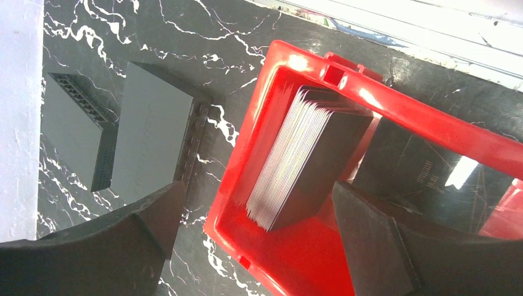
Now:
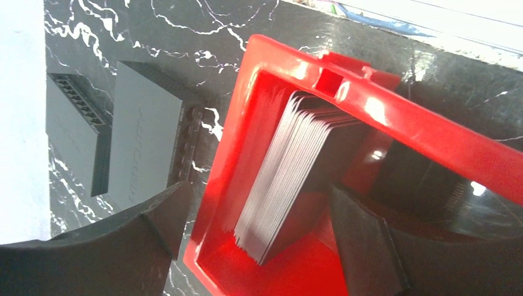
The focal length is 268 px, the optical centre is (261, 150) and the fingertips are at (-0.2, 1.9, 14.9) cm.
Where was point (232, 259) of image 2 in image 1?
[244, 227]
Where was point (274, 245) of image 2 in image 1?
[280, 216]
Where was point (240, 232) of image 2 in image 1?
[251, 206]
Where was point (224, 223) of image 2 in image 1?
[238, 199]
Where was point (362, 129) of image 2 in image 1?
[356, 115]
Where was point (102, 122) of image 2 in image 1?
[105, 119]
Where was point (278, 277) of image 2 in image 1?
[283, 244]
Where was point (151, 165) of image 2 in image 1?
[159, 157]
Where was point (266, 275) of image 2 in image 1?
[274, 239]
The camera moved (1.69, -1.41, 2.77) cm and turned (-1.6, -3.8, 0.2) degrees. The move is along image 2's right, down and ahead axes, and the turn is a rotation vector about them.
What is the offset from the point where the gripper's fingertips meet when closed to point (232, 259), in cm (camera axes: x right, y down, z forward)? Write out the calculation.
In image 1: (244, 227)
Lens distortion: small
Without the rotation = (244, 227) rotated by (1.6, 3.8, -0.2) degrees = (262, 219)
Parallax in y = 219 − 259 = -40 px
Pixels from centre = 219 − 150 = 69 px
Depth = (focal length × move down − pixels from centre × move ahead) / parallax = (268 × (-1.41) − 69 × 2.77) / (-40) = (-377.88 − 191.13) / (-40) = -569.01 / (-40) = 14.2 cm
Right of the camera = (x − centre x) × depth / focal length = (232 − 261) × 14.2 / 268 = -1.5 cm
Down from the camera = (y − centre y) × depth / focal length = (259 − 150) × 14.2 / 268 = 5.8 cm
Offset = (right, down, depth) − fingertips = (-1.5, 5.8, 14.2) − (-0.2, 1.9, 14.9) = (-1.3, 3.9, -0.7) cm
Between the fingers? no
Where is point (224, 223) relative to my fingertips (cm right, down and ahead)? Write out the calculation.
In image 1: (238, 199)
Lens distortion: small
Without the rotation = (238, 199) rotated by (1.6, 3.8, -0.2) degrees = (256, 191)
Parallax in x = 256 − 224 = 32 px
Pixels from centre = 256 − 261 = -5 px
Depth = (focal length × move right − pixels from centre × move ahead) / parallax = (268 × 1.69 − (-5) × 2.77) / 32 = (452.92 − (-13.85)) / 32 = 466.77 / 32 = 14.6 cm
Right of the camera = (x − centre x) × depth / focal length = (224 − 261) × 14.6 / 268 = -2.0 cm
Down from the camera = (y − centre y) × depth / focal length = (223 − 150) × 14.6 / 268 = 4.0 cm
Offset = (right, down, depth) − fingertips = (-2.0, 4.0, 14.6) − (-0.2, 1.9, 14.9) = (-1.8, 2.1, -0.3) cm
Between the fingers? maybe
